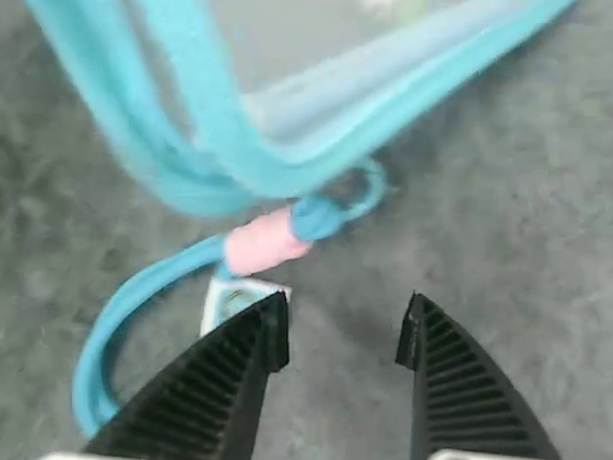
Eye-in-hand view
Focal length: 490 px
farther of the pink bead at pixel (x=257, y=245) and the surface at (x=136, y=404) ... pink bead at pixel (x=257, y=245)
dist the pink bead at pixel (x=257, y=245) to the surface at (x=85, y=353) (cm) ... 7.0
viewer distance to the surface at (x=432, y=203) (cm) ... 20.2
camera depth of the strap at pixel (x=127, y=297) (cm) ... 17.8
